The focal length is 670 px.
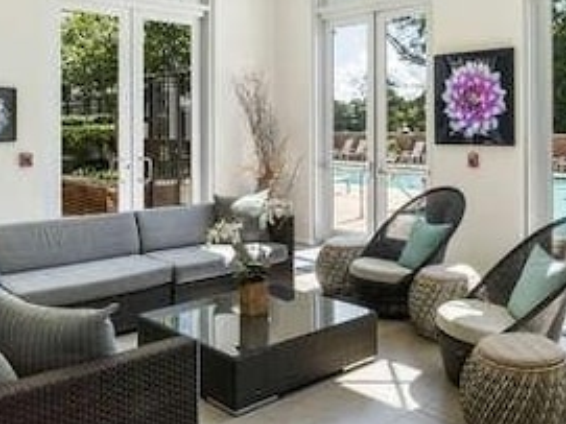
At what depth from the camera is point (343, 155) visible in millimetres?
7507

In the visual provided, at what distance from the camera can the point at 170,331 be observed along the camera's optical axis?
3.89 m

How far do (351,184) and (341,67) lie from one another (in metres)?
1.34

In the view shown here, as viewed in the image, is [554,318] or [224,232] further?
[224,232]

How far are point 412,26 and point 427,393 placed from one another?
4.14 m

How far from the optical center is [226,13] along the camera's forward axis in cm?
755

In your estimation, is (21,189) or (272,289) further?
(21,189)

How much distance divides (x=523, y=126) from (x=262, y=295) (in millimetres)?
2876

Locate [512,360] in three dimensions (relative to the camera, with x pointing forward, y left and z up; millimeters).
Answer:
(2905, -1016, -646)

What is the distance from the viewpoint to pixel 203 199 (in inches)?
305

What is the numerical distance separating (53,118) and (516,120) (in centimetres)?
425

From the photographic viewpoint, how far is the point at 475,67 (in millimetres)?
5757

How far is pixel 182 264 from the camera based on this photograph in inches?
204

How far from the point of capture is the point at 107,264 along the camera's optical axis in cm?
519

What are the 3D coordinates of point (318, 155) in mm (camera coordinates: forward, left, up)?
(7686, -435, 664)

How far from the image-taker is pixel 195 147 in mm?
7704

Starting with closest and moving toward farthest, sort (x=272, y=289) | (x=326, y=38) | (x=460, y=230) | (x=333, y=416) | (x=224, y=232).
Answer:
(x=333, y=416) < (x=224, y=232) < (x=272, y=289) < (x=460, y=230) < (x=326, y=38)

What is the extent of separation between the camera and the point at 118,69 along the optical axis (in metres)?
7.01

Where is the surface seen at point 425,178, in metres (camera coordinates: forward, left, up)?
(6.59, -1.45, 0.34)

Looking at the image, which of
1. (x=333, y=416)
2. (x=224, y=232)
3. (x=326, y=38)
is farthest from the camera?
(x=326, y=38)

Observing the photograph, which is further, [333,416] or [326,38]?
[326,38]

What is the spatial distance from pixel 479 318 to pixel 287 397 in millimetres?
1107

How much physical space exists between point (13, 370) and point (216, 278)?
296 centimetres
